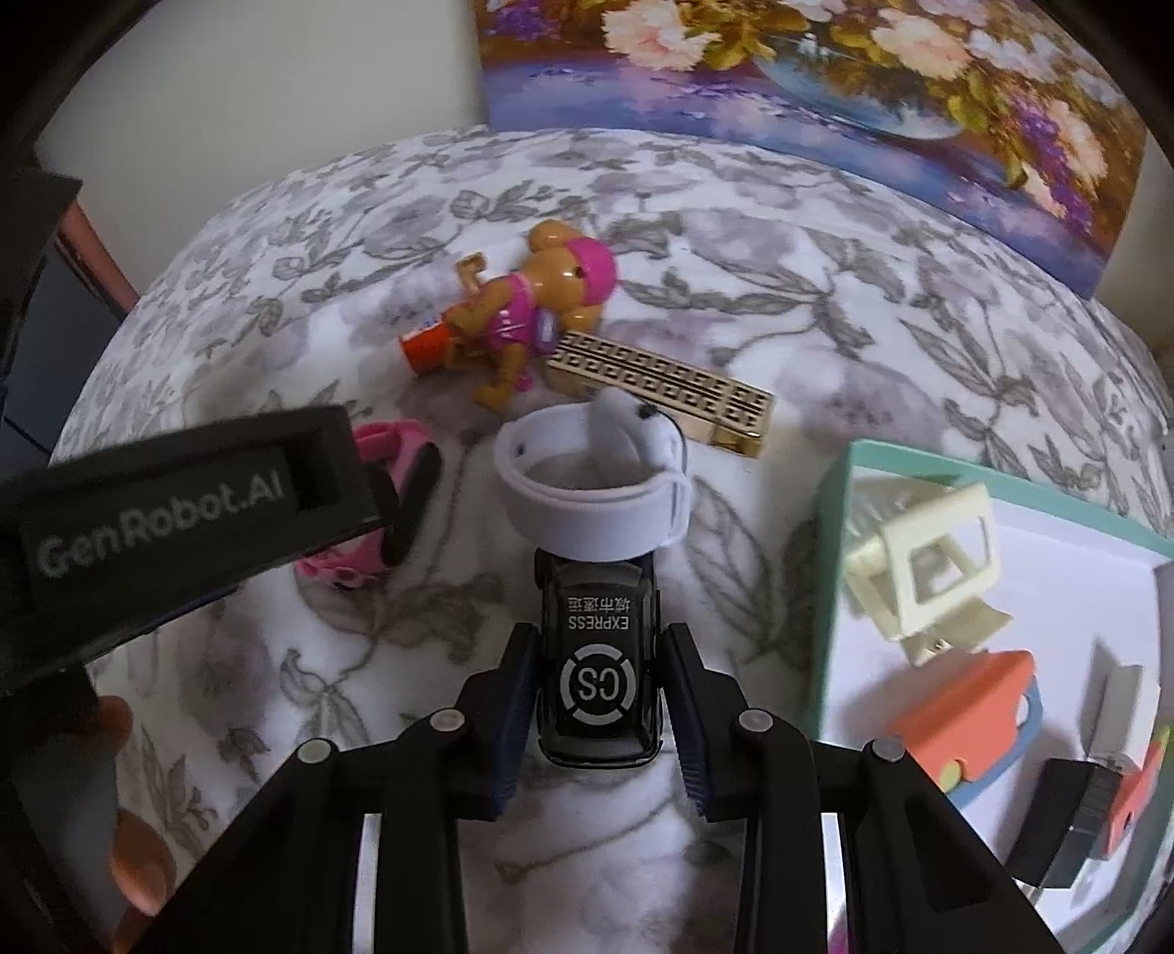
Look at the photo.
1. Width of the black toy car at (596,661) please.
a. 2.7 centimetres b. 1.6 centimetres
a
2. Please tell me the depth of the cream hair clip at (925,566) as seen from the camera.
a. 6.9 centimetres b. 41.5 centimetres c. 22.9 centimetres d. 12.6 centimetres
d
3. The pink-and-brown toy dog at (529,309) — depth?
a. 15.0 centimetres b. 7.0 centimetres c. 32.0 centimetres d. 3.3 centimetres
a
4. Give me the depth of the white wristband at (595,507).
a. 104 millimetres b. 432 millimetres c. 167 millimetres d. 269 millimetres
a
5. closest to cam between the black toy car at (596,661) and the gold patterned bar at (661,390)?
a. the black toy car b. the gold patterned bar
a
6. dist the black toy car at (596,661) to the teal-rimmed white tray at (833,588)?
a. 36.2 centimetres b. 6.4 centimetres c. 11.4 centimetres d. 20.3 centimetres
b
